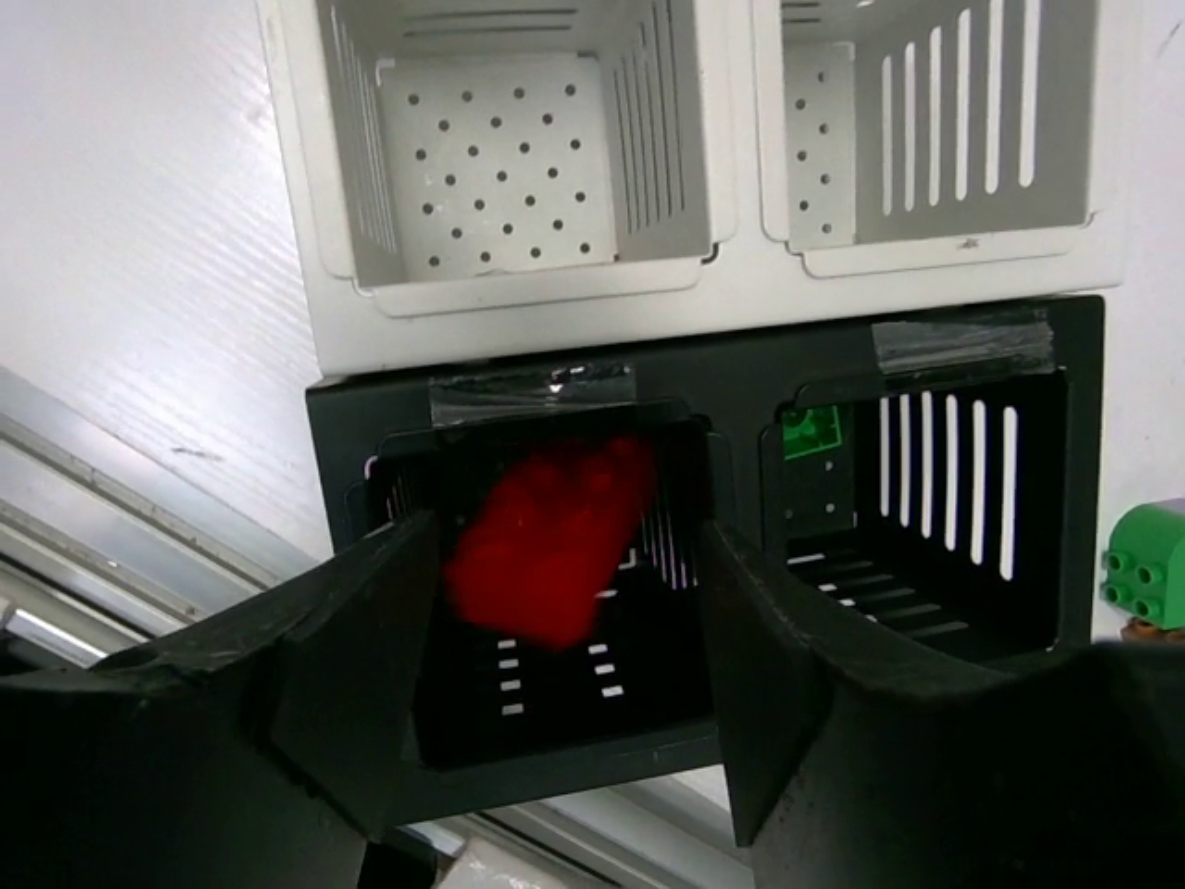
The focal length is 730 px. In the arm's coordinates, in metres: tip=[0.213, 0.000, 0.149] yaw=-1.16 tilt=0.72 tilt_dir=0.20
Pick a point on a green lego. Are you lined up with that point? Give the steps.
Green lego: pixel (1145, 554)
Spot straight below the gripper: (537, 479)
Gap right in the picture ≈ 0.283 m
Gap up in the picture ≈ -0.061 m
Picture right, in the arm's axes = (cos(yaw), sin(yaw)) = (cos(-1.16), sin(-1.16)) = (0.399, -0.917)
Picture up, in the arm's axes = (-sin(yaw), cos(yaw)) = (0.917, 0.399)
Move = gap right × picture right + gap up × picture up = 0.283 × (0.399, -0.917) + (-0.061) × (0.917, 0.399) = (0.057, -0.284) m
Goal = tip + move = (0.213, 0.000) + (0.057, -0.284) = (0.270, -0.284) m
Distance to move = √(0.057² + (-0.284)²) = 0.290 m
Lined up (within 0.02 m)? 0.290 ≥ 0.02, so no
